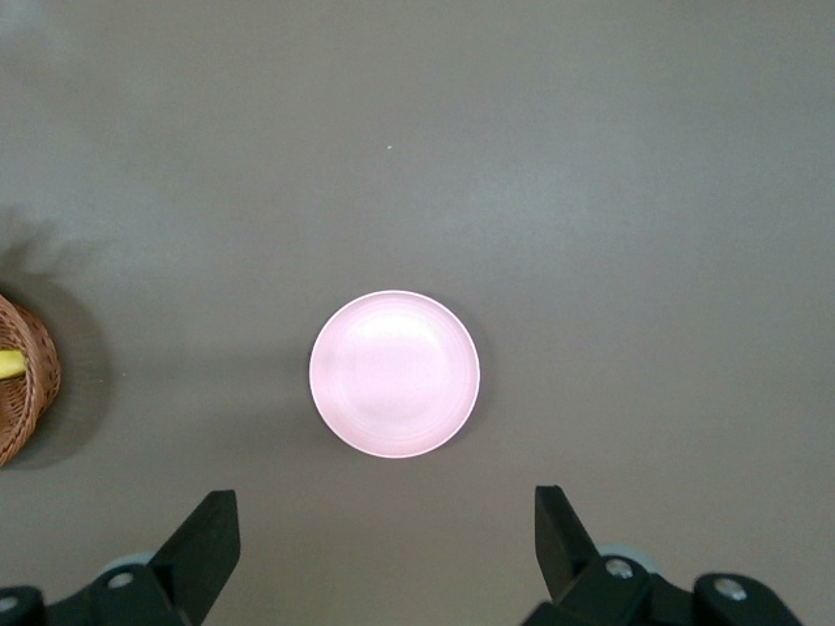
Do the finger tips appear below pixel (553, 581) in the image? No.
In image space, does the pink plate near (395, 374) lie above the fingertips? Yes.
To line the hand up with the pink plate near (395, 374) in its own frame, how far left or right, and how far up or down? Move 1.4 centimetres left and 6.1 centimetres down.
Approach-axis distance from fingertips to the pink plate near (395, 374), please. 43.1 centimetres or so.
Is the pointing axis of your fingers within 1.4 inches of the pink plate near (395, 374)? no
